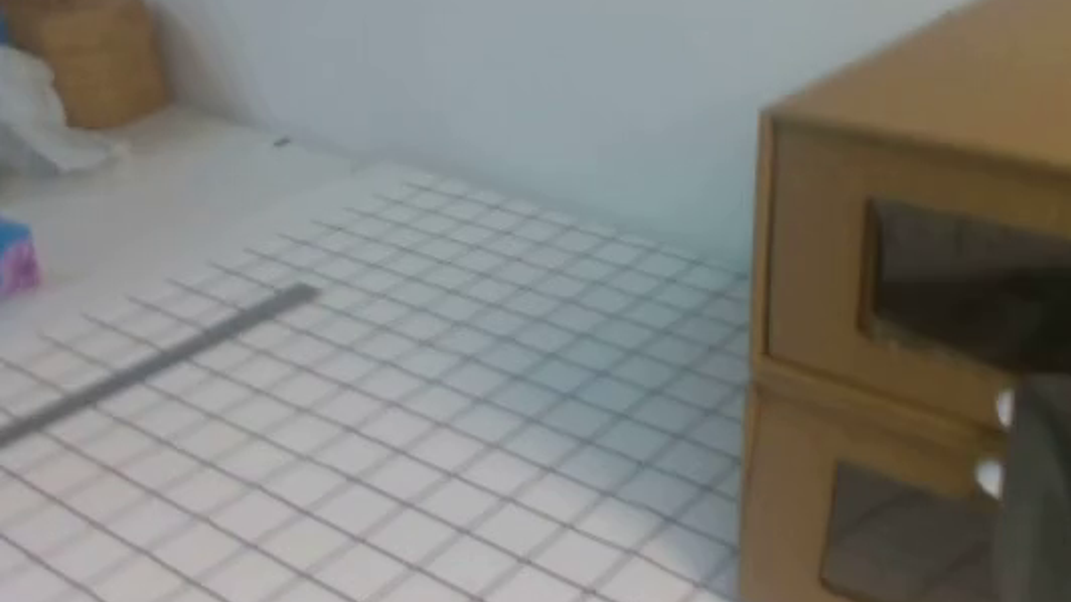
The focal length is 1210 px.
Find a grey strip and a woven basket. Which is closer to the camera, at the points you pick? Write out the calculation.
Grey strip: pixel (296, 294), depth ≈ 101.5 cm
Woven basket: pixel (91, 31), depth ≈ 136.0 cm
Depths: 101.5 < 136.0
Closer to the camera: grey strip
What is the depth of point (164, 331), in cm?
95.6
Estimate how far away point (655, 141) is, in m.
1.075
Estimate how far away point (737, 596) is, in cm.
66.6
